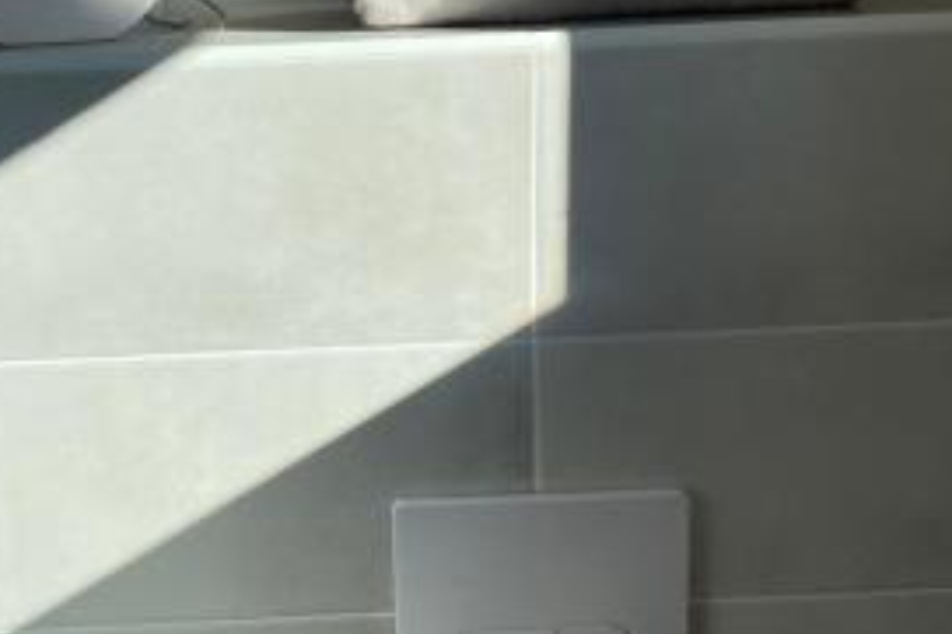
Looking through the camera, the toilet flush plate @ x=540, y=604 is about 204.1 cm away.
